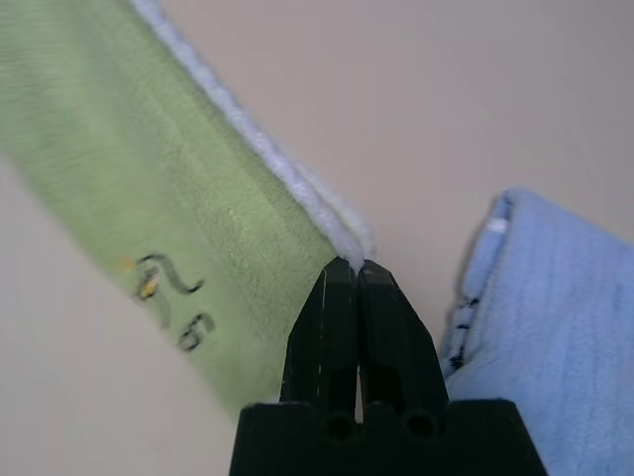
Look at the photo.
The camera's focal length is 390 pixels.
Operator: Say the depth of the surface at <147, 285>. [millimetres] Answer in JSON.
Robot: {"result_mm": 169}
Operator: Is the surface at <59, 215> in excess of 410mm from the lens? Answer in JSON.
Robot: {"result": false}
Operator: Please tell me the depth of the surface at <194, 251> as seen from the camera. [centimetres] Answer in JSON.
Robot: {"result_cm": 17.0}
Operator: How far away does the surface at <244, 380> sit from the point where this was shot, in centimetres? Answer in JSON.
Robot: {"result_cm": 16.8}
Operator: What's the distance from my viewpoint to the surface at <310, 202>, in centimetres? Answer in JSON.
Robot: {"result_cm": 16.9}
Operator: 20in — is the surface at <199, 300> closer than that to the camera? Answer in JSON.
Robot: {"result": true}
